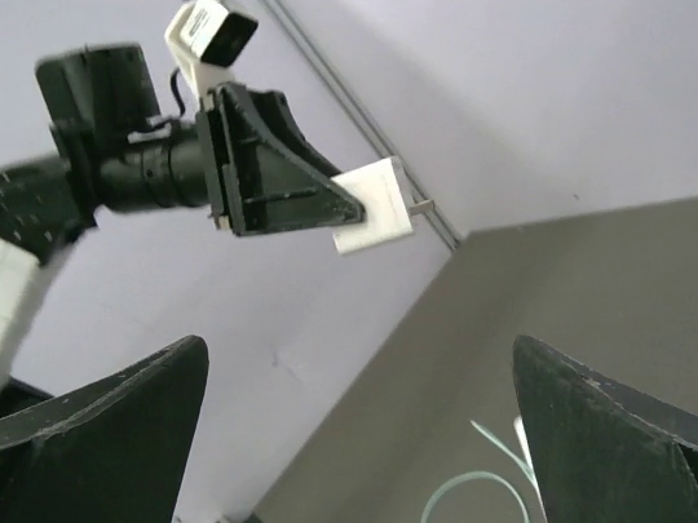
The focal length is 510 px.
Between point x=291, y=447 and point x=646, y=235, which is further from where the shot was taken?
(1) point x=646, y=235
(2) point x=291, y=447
(2) point x=291, y=447
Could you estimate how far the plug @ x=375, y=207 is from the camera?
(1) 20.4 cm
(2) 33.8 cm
(2) 33.8 cm
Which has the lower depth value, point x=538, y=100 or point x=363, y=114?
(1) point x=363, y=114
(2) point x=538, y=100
(2) point x=538, y=100
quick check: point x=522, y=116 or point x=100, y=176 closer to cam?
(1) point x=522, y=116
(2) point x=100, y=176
(2) point x=100, y=176
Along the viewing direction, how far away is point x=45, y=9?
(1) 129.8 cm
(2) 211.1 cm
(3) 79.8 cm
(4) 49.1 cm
(3) 79.8 cm
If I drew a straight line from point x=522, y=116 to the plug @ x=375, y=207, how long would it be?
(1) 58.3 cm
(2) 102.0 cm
(1) 58.3 cm
